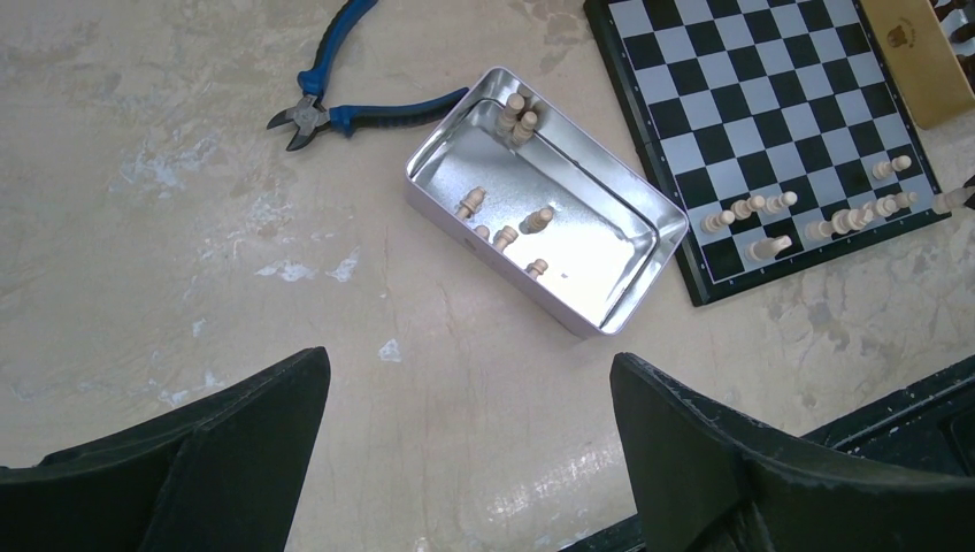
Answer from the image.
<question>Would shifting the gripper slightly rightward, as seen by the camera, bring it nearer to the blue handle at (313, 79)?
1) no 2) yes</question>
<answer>1)</answer>
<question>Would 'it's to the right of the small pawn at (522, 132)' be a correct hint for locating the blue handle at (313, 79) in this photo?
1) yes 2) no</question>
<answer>2)</answer>
